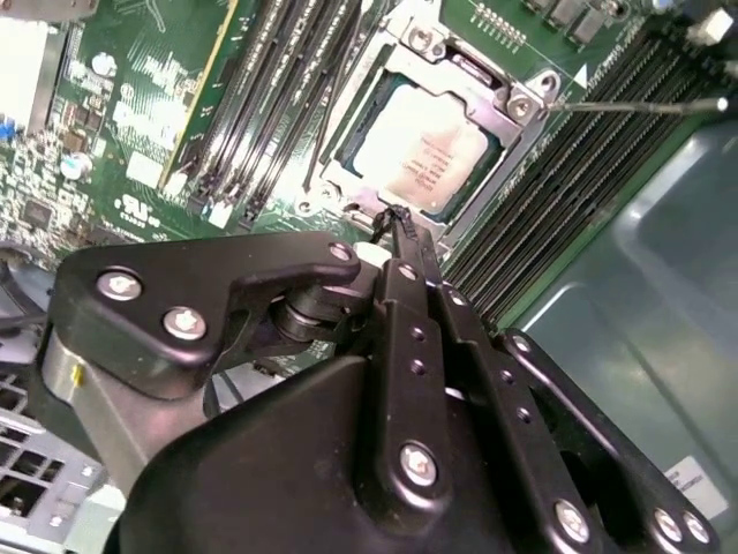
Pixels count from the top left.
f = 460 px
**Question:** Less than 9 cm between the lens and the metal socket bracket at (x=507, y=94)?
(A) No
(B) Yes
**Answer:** A

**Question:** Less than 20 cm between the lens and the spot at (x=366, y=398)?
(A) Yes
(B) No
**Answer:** A

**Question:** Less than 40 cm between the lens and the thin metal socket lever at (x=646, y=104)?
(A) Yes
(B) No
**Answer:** A

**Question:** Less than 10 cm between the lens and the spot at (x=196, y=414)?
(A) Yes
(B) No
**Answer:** A

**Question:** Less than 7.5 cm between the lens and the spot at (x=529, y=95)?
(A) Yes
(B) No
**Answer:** B

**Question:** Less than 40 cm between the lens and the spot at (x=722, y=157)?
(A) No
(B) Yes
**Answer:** B

